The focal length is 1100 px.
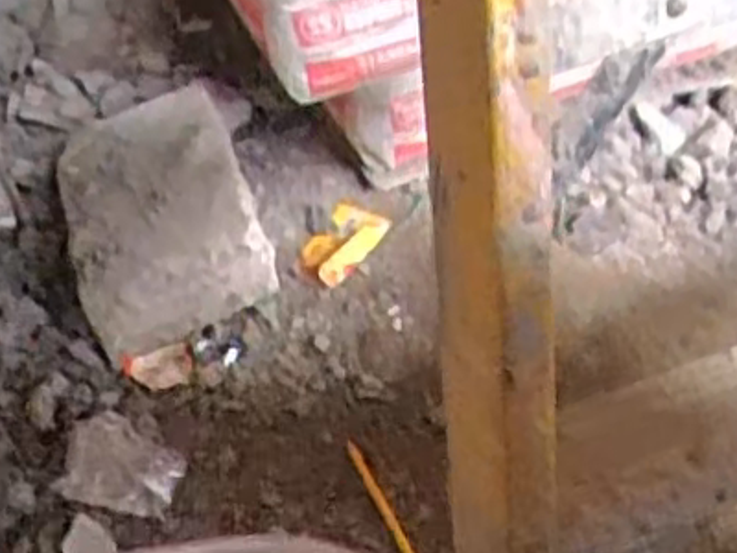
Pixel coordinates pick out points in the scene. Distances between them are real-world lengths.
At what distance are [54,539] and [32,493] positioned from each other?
5.3 cm

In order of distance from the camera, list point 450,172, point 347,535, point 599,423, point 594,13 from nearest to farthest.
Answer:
point 594,13 < point 450,172 < point 599,423 < point 347,535

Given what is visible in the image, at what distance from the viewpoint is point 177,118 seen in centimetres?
118.4

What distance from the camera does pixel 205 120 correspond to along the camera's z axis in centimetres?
119.6

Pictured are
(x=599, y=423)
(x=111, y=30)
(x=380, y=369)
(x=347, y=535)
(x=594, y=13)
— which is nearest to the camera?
(x=594, y=13)

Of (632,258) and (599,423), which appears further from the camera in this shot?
(632,258)

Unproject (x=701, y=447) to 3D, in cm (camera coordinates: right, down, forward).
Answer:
(19.1, 9.8, 65.0)

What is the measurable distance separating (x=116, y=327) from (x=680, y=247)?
0.557 metres

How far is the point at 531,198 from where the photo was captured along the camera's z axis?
495 millimetres

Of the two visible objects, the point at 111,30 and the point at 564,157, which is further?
the point at 111,30

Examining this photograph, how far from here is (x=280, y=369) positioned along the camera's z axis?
1.078 metres

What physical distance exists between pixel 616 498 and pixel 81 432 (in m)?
0.543

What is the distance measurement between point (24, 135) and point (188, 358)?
417mm

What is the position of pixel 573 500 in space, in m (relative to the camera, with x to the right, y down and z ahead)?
(0.115, 0.126, 0.631)

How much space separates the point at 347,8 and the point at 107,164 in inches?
12.67

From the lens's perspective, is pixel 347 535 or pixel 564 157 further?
pixel 347 535

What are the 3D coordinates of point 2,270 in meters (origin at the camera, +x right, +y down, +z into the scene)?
(-0.395, -0.007, 1.169)

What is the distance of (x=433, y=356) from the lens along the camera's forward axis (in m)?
1.090

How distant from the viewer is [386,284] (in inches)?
44.37

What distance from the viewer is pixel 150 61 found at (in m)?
1.449

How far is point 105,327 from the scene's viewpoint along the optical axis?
3.603 ft

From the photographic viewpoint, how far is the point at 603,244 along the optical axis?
3.529 feet

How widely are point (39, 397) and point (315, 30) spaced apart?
1.450ft
